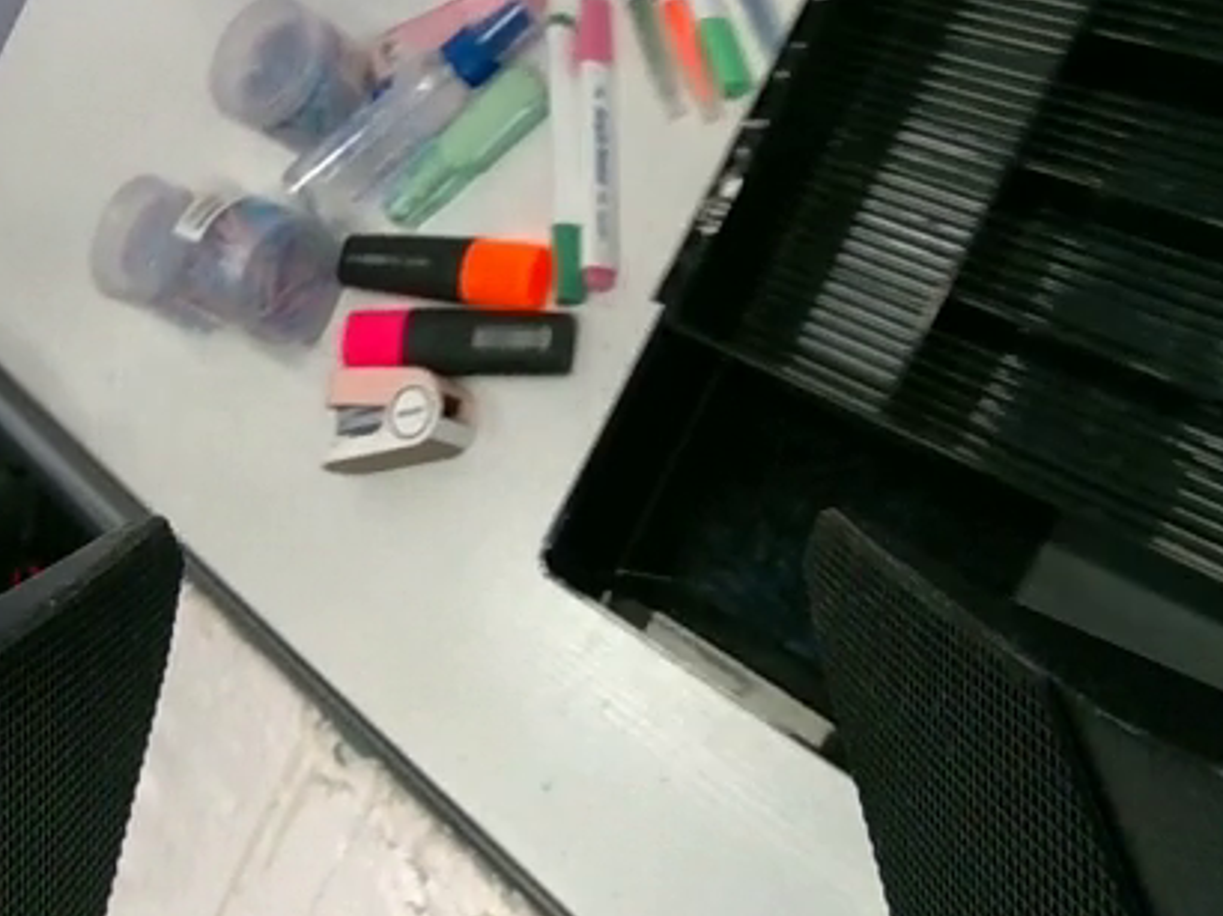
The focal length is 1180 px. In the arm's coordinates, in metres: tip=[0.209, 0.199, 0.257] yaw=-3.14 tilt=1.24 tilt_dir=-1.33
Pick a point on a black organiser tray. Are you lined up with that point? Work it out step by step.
Black organiser tray: at (1060, 246)
Spot straight below the gripper: (971, 627)
Gap right in the image ≈ 0.037 m
Gap up in the image ≈ 0.111 m
Image right, in the arm's axes = (cos(yaw), sin(yaw)) = (cos(-3.14), sin(-3.14)) = (-1.000, -0.002)
Image up, in the arm's axes = (-sin(yaw), cos(yaw)) = (0.002, -1.000)
Move = gap right · image right + gap up · image up = 0.037 · (-1.000, -0.002) + 0.111 · (0.002, -1.000) = (-0.037, -0.111) m
Target = tip + move = (0.209, 0.199) + (-0.037, -0.111) = (0.172, 0.088) m
Distance to move = √((-0.037)² + (-0.111)²) = 0.117 m
Lined up (within 0.02 m)? 0.117 ≥ 0.02, so no
